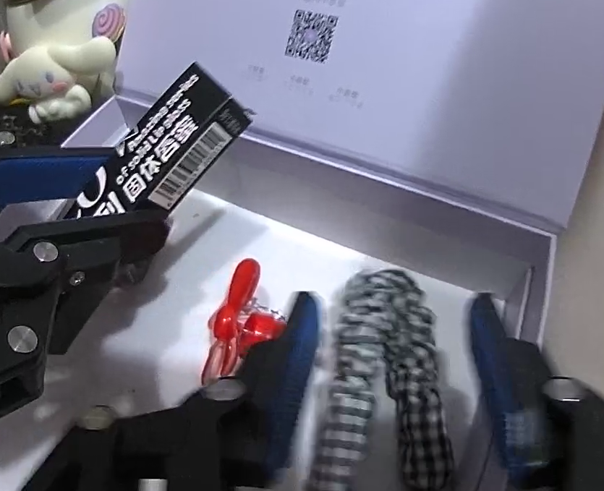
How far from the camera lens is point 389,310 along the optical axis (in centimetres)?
16.6

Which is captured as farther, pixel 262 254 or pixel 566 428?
pixel 262 254

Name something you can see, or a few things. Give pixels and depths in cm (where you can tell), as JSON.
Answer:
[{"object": "checked scrunchie", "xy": [414, 368], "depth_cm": 15.2}, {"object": "lavender box", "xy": [536, 272]}]

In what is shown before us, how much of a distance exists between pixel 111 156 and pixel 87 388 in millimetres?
111

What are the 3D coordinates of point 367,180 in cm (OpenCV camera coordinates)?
(2.5, -2.5, 16.6)

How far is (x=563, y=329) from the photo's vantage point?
0.484 ft

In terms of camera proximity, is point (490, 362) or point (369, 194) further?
point (369, 194)

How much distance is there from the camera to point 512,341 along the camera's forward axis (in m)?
0.09

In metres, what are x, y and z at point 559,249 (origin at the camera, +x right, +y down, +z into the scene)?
(0.095, 0.003, 0.146)

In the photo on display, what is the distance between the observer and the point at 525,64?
0.13 m

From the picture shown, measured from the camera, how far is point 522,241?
0.490 feet

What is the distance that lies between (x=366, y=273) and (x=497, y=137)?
77 millimetres

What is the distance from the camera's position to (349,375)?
156 mm

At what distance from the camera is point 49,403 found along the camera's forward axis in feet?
0.60

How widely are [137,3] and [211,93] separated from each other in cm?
10.6

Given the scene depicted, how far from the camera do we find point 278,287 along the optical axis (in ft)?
0.67

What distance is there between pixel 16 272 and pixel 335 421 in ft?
0.37

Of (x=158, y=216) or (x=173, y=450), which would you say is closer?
(x=173, y=450)
